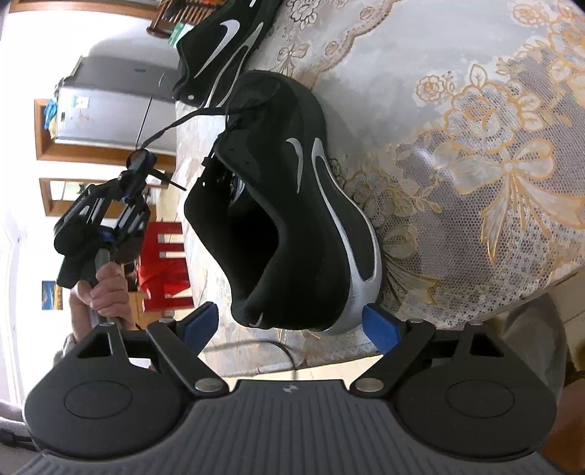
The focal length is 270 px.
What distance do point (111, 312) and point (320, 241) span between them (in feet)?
0.770

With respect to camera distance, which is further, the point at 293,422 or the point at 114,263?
the point at 114,263

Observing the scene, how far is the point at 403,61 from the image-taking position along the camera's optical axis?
0.607 feet

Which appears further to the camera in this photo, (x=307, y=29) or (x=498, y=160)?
(x=307, y=29)

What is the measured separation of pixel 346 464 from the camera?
0.110ft

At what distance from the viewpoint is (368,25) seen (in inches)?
8.24

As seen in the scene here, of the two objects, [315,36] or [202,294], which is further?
[202,294]

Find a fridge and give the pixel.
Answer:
(109,99)

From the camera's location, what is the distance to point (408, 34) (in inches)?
6.95

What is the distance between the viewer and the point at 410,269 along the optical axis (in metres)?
0.188

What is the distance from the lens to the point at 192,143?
0.578m

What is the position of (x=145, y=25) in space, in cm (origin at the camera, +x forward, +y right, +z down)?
(147.4, -118.3, -174.1)

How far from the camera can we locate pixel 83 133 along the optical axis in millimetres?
1567

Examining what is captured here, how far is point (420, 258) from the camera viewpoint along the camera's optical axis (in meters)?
0.181

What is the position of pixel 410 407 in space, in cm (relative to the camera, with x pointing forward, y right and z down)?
(4.6, 2.6, 3.6)

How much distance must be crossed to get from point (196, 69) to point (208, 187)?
0.941ft

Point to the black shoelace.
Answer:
[175,124]

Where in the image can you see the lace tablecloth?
[475, 146]

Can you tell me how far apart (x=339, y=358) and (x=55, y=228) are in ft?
1.042

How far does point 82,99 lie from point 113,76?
0.299m
